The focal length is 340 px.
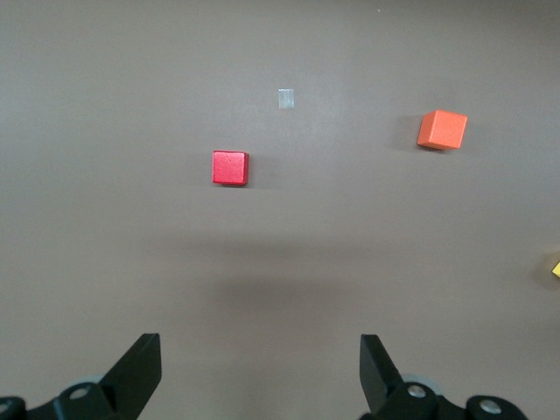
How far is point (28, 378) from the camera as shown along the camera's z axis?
61.4 centimetres

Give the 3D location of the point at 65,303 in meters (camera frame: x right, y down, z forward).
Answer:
(-0.384, 0.158, 0.593)

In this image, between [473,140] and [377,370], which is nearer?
[377,370]

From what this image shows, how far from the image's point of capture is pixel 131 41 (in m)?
0.529

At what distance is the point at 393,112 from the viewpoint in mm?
543

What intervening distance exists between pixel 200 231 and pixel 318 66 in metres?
0.330

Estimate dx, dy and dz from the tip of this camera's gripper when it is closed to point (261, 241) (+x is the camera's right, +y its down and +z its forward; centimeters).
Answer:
(-2.6, -1.6, 41.1)

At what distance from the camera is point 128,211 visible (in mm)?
569

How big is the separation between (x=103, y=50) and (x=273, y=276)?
457 millimetres

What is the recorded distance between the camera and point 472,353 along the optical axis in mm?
604

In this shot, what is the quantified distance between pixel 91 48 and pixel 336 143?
0.417 m

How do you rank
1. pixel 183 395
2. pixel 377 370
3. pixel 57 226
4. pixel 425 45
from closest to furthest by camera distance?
pixel 377 370 < pixel 425 45 < pixel 57 226 < pixel 183 395

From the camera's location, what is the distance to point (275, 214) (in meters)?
0.569

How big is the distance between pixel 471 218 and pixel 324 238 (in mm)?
250

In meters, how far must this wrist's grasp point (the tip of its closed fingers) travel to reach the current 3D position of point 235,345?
0.478

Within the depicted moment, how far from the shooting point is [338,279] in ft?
1.919

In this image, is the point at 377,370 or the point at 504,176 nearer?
the point at 377,370

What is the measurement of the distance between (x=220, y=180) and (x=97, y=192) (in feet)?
0.729

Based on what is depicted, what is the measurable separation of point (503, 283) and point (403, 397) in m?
0.598

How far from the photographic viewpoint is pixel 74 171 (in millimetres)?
559

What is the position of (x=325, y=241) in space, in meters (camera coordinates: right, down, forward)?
(0.073, 0.046, 0.575)

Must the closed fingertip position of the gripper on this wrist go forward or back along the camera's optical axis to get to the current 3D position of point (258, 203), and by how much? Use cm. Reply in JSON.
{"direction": "forward", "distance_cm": 40.2}

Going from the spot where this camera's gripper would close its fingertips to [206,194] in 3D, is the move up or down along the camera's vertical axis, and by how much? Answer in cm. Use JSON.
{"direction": "up", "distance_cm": 9.4}

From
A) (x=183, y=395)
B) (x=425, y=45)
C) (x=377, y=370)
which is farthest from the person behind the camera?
(x=183, y=395)

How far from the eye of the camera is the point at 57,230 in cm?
57.4

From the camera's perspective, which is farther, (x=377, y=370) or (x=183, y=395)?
(x=183, y=395)

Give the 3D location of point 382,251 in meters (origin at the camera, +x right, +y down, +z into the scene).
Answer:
(0.170, 0.064, 0.577)
